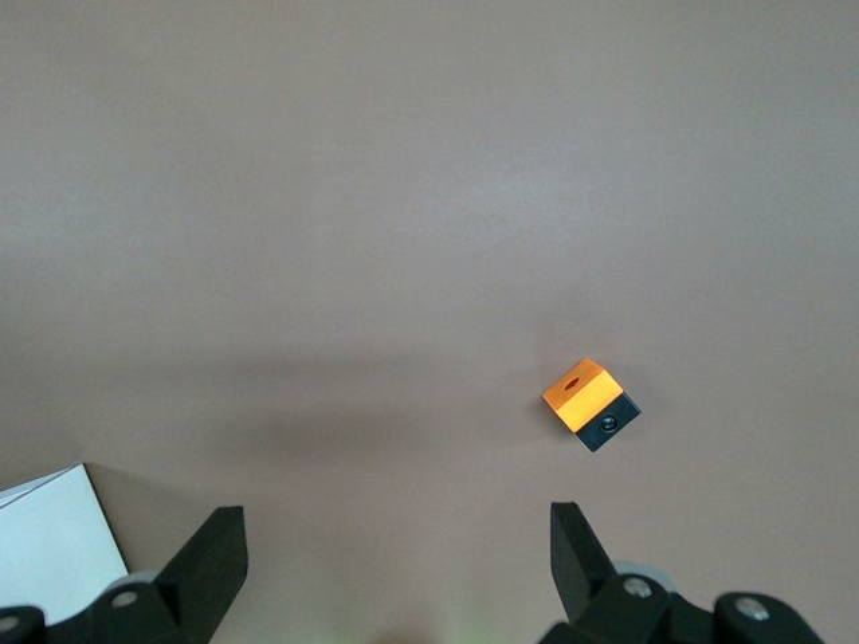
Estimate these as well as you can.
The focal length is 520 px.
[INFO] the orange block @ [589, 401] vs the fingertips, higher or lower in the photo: Higher
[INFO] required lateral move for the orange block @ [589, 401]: Right
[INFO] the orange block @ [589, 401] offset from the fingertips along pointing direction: 39.4 cm
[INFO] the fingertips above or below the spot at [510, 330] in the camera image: Below
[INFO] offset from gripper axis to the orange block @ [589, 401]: Right by 18.5 cm, then down by 7.1 cm
